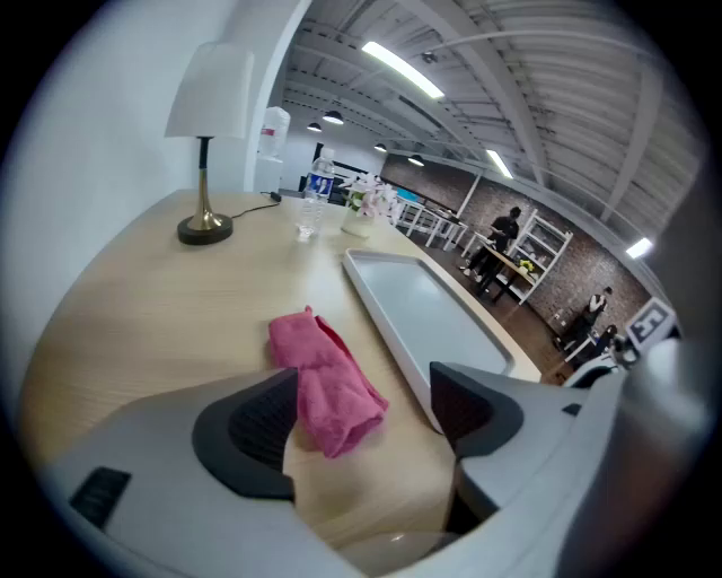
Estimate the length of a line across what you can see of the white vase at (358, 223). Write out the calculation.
Actual size ~ 9.4 cm
Opposite edges: (344, 219), (371, 228)
Size in pixels = sqrt((371 - 344)**2 + (228 - 219)**2) = 28 px
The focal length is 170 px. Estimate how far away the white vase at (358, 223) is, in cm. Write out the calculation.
Depth = focal length * actual size / size in pixels = 170 * 9.4 / 28 = 57.1 cm
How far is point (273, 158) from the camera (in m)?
1.245
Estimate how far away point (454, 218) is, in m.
3.467
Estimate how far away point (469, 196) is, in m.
4.340
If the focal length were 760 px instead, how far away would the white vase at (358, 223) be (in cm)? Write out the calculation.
Depth = focal length * actual size / size in pixels = 760 * 9.4 / 28 = 255.1 cm
